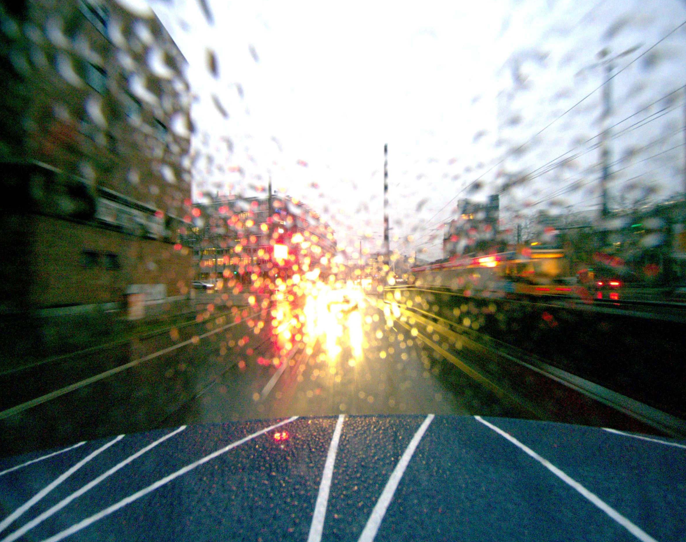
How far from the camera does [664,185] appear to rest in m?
12.6

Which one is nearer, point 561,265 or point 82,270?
point 82,270

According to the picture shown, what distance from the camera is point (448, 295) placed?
20.9 feet

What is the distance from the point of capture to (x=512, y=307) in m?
14.3

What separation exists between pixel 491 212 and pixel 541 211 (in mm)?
54415

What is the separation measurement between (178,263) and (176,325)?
12254 millimetres

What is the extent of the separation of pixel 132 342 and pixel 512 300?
17.1 metres

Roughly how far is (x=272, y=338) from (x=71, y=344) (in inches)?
196

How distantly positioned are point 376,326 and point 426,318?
179 centimetres

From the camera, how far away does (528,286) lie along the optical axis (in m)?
13.5

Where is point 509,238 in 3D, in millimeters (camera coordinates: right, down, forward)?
(43052, -8277, 68430)

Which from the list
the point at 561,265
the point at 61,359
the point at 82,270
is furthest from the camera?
the point at 561,265

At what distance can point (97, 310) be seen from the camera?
1358cm

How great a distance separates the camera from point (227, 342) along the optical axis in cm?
742

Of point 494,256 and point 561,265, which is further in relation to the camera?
point 494,256

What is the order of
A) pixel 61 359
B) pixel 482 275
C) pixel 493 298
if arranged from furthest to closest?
pixel 482 275 > pixel 493 298 > pixel 61 359

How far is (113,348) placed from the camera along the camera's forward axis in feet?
22.9

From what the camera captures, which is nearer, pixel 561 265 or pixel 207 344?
pixel 207 344

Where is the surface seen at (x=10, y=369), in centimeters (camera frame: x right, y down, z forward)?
(-698, 207, 547)

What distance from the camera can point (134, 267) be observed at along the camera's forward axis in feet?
53.5

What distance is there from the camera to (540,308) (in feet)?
43.0

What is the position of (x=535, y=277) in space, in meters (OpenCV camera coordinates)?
(11.12, 0.41, 15.21)

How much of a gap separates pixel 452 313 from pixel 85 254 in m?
17.1
